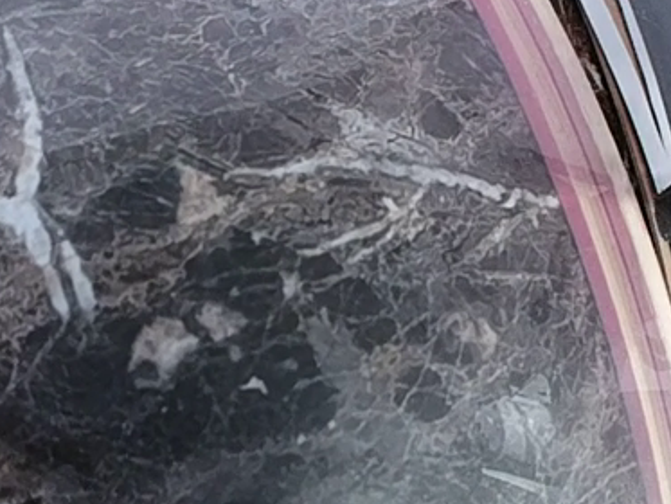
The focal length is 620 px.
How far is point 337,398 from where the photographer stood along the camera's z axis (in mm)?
142

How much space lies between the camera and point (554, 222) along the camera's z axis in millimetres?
205

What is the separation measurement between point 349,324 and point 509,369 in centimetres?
5.7

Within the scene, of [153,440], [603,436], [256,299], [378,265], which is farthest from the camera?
[603,436]

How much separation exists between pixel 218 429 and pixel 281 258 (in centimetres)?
4.3

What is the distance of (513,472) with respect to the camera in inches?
6.55

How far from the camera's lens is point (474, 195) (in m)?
0.19

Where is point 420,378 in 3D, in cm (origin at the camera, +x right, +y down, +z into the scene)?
(2.2, 3.2, 15.7)

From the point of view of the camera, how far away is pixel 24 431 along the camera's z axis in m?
0.10

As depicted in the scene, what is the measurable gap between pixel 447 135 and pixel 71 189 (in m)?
0.11

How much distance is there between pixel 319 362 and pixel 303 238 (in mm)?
30

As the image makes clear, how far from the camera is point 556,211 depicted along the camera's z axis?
207 millimetres

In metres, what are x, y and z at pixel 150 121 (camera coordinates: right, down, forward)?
(-0.042, -0.031, 0.136)

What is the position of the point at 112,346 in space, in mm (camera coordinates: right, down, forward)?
(-45, 19, 118)

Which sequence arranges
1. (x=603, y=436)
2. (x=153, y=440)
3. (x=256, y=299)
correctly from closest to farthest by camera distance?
1. (x=153, y=440)
2. (x=256, y=299)
3. (x=603, y=436)

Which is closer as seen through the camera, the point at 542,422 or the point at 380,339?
the point at 380,339

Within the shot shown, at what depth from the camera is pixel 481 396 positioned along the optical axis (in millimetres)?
166

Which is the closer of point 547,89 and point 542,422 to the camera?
point 542,422

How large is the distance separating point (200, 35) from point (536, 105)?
0.396ft

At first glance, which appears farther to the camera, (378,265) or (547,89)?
(547,89)

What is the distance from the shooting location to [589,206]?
20.5 cm

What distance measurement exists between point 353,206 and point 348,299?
0.082 feet

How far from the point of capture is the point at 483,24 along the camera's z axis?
216 millimetres
